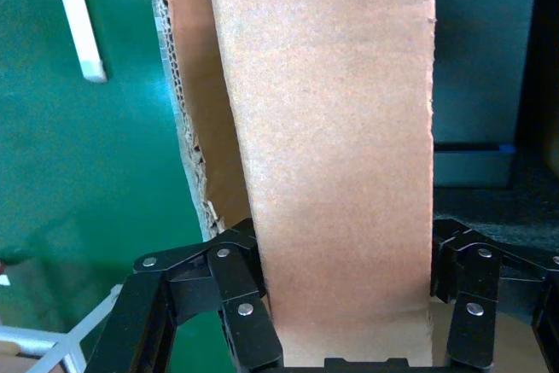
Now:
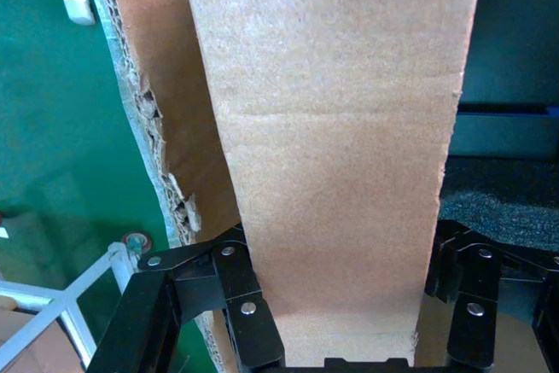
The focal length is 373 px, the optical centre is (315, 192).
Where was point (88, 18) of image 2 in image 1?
[101, 76]
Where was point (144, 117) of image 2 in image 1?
[193, 162]
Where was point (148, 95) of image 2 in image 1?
[196, 147]
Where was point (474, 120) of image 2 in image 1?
[442, 157]
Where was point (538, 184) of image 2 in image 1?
[493, 207]
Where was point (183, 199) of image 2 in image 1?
[216, 219]
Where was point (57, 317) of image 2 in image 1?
[60, 361]
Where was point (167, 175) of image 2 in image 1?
[207, 202]
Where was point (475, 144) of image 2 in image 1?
[443, 177]
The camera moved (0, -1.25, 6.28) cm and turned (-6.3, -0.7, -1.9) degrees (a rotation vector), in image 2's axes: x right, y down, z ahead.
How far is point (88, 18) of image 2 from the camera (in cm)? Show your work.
In image 1: (101, 76)
Lens distortion: small
With the camera's turn undone = (101, 76) rotated by (6.3, 0.7, 1.9) degrees = (103, 23)
Shift in x = 103 - 88 = 15 px
Pixels from centre = 103 - 315 = -212 px
Depth = (focal length * move right - pixels from centre * move ahead) / shift = (373 * 0 - (-212) * 6.28) / 15 = (0 - (-1331.36)) / 15 = 1331.36 / 15 = 88.8 cm
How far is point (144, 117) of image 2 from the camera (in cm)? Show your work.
In image 1: (193, 162)
Lens distortion: small
With the camera's turn undone = (193, 162) rotated by (6.3, 0.7, 1.9) degrees = (198, 116)
Shift in x = 198 - 144 = 54 px
Pixels from centre = 198 - 315 = -117 px
Depth = (focal length * move right - pixels from centre * move ahead) / shift = (373 * 0 - (-117) * 6.28) / 54 = (0 - (-734.76)) / 54 = 734.76 / 54 = 13.6 cm
